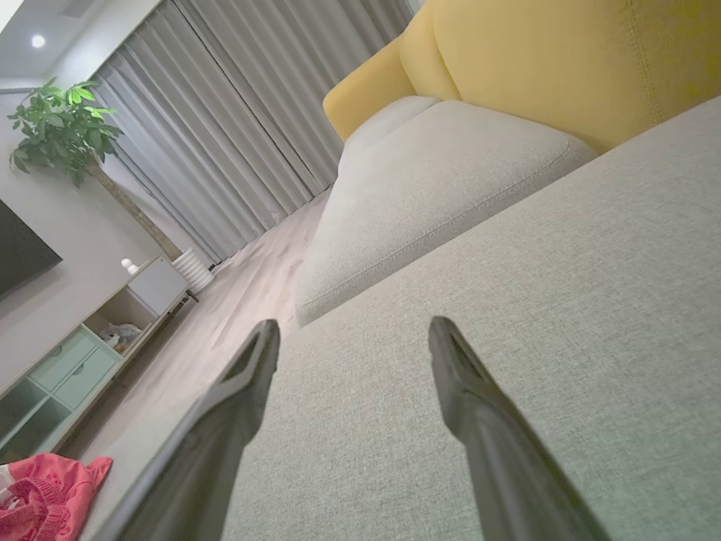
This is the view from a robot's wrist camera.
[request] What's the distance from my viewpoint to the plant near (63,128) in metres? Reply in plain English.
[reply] In this image, the depth of the plant near (63,128) is roughly 2.73 meters.
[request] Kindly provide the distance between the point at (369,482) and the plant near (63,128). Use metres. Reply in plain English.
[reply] Going straight from the point at (369,482) to the plant near (63,128) covers 3.57 meters.
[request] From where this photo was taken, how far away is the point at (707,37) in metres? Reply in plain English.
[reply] Along the camera's viewing axis, the point at (707,37) is 0.44 meters out.
